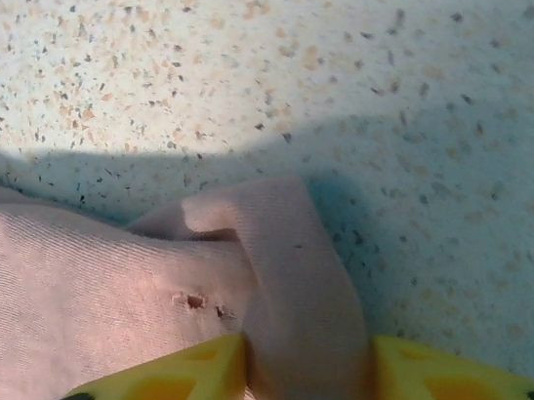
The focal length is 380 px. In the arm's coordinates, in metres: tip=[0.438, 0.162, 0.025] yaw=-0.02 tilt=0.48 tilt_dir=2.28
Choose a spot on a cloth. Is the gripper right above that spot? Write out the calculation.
Cloth: at (92, 300)
Going straight down, the gripper lands at: (306, 353)
Error right in the image: about -0.059 m
Error up in the image: about 0.010 m
Image right, in the arm's axes = (cos(yaw), sin(yaw)) = (cos(-0.02), sin(-0.02)) = (1.000, -0.020)
Image up, in the arm's axes = (-sin(yaw), cos(yaw)) = (0.020, 1.000)
Move = error right * image right + error up * image up = -0.059 * (1.000, -0.020) + 0.010 * (0.020, 1.000) = (-0.059, 0.011) m
Target = tip + move = (0.438, 0.162) + (-0.059, 0.011) = (0.379, 0.173) m
Length of the move = sqrt((-0.059)^2 + 0.011^2) = 0.060 m
Lined up (within 0.02 m)? 0.060 >= 0.02, so no
